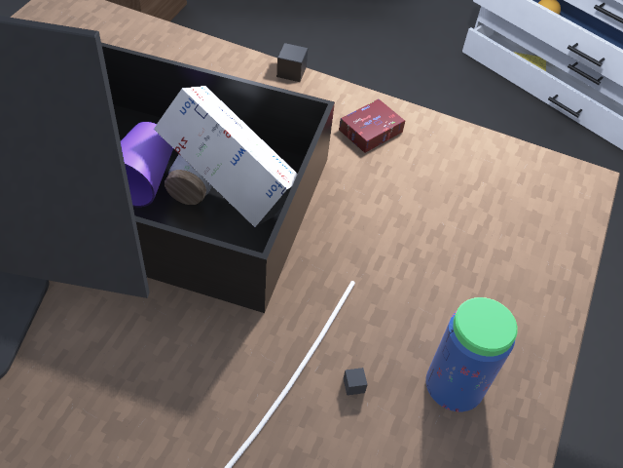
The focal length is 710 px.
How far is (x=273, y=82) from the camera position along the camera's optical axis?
122.2 centimetres

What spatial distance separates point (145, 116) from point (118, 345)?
42.0 cm

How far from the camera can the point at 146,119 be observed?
1.139 m

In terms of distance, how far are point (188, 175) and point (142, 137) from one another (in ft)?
0.282

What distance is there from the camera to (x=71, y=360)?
870 millimetres

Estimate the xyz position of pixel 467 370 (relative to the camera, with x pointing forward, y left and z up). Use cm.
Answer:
(78.3, -17.2, -15.1)

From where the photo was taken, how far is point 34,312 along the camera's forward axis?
0.899m

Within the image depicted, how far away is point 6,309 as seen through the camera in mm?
896

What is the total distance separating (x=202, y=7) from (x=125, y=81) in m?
1.426

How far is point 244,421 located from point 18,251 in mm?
324

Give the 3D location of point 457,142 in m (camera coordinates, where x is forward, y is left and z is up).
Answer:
(1.161, -0.238, 0.149)

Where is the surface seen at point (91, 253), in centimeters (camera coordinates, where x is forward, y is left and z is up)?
(72.8, 22.8, -2.0)

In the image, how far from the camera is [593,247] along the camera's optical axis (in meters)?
1.044

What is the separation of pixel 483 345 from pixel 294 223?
1.076 feet

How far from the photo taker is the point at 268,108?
1.059 metres

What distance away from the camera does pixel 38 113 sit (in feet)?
1.902

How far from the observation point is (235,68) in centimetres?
123.7

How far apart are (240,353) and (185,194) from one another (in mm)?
256
